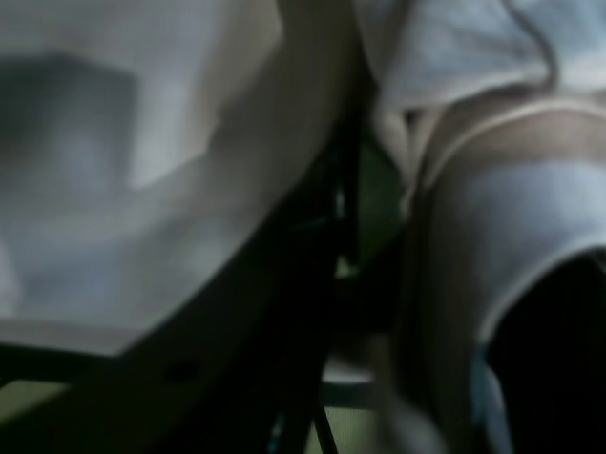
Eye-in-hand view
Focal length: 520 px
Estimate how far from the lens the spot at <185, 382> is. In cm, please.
Its depth is about 5.9 cm.

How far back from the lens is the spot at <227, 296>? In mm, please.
Roughly 72 mm.

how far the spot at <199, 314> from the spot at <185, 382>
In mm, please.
approx 12 mm

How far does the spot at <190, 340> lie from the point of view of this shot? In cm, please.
The depth is 6.6 cm.

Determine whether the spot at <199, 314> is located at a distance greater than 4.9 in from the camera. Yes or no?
No.

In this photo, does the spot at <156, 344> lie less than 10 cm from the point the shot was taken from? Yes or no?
Yes.

